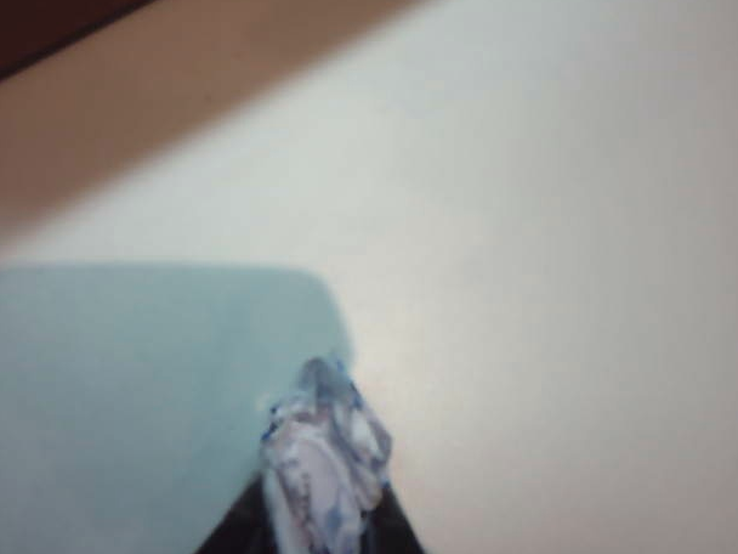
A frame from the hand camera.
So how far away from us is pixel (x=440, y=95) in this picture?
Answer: 13 centimeters or so.
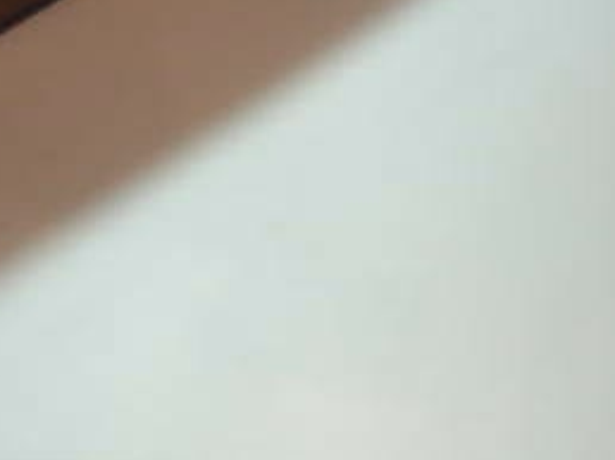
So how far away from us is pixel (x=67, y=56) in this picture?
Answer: 17 centimeters or so.
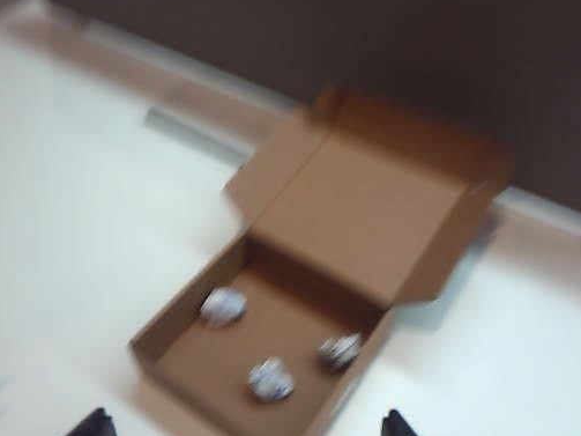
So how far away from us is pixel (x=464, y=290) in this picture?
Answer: 63 centimeters or so.
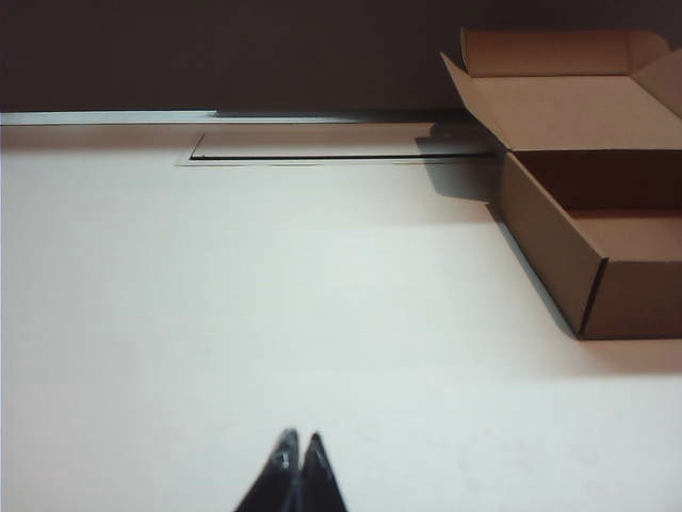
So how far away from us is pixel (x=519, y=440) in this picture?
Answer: 26 centimeters or so.
